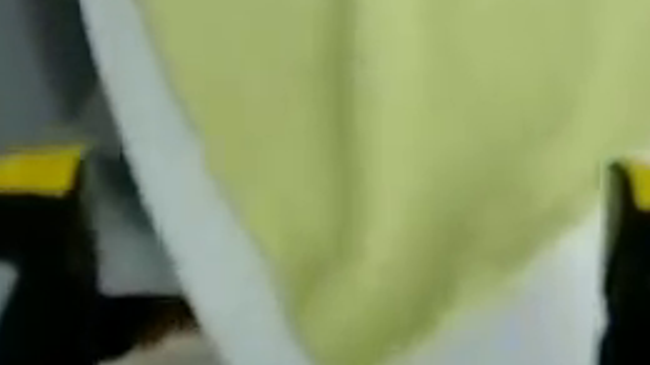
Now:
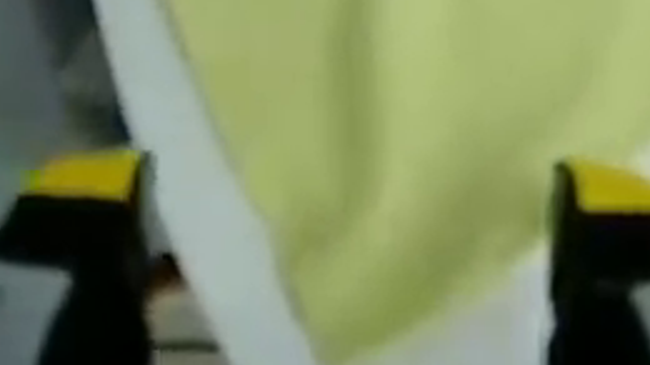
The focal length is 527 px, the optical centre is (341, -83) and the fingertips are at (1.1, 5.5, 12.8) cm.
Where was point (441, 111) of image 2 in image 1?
[424, 149]
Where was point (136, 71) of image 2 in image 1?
[136, 117]
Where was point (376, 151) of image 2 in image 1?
[364, 189]
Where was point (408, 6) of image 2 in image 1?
[388, 51]
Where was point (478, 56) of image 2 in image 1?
[457, 96]
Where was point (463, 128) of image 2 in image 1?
[445, 164]
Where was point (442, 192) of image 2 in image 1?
[429, 223]
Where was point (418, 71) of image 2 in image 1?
[401, 113]
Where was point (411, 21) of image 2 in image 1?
[391, 65]
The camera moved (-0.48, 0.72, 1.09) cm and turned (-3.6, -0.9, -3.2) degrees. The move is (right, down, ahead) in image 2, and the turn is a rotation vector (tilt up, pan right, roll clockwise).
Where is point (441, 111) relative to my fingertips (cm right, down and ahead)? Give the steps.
In image 1: (424, 149)
Lens distortion: large, but it has little effect on this depth
With the camera's turn undone = (424, 149) rotated by (3.6, 0.9, 3.2) degrees = (418, 115)
Parallax in x = 418 - 441 = -23 px
Pixels from centre = 418 - 341 = 77 px
Depth = (focal length * move right - pixels from centre * move ahead) / parallax = (527 * (-0.48) - 77 * 1.09) / (-23) = (-252.96 - 83.93) / (-23) = -336.89 / (-23) = 14.6 cm
Right of the camera ~ 3.0 cm
Down from the camera ~ 5.8 cm
Offset = (right, down, depth) - fingertips = (3.0, 5.8, 14.6) - (1.1, 5.5, 12.8) = (1.9, 0.3, 1.8) cm
Between the fingers? no
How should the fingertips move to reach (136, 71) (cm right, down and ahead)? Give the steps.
In image 1: (136, 117)
Lens distortion: too large to triangulate
Estimated depth ~ 15.6 cm
Right of the camera ~ -6.6 cm
Down from the camera ~ 5.0 cm
Offset = (right, down, depth) - fingertips = (-6.6, 5.0, 15.6) - (1.1, 5.5, 12.8) = (-7.7, -0.5, 2.8) cm
Between the fingers? no
